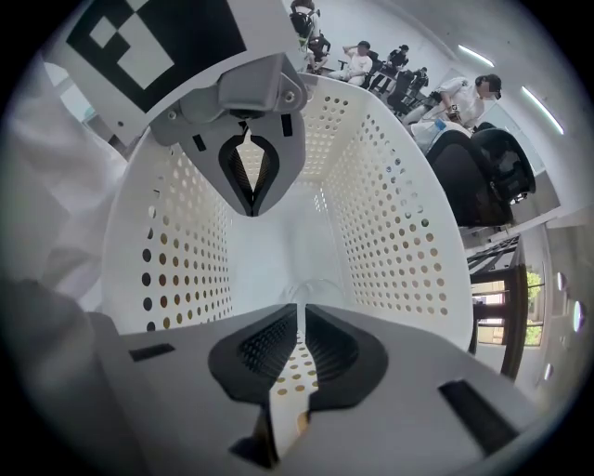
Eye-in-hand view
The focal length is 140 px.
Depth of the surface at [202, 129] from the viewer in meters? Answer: I'd estimate 0.064 meters.
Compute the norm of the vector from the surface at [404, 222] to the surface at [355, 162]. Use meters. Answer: That's roughly 0.142 meters.
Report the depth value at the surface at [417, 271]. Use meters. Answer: I'd say 0.135 meters.
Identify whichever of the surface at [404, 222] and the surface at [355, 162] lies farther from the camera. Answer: Looks like the surface at [355, 162].
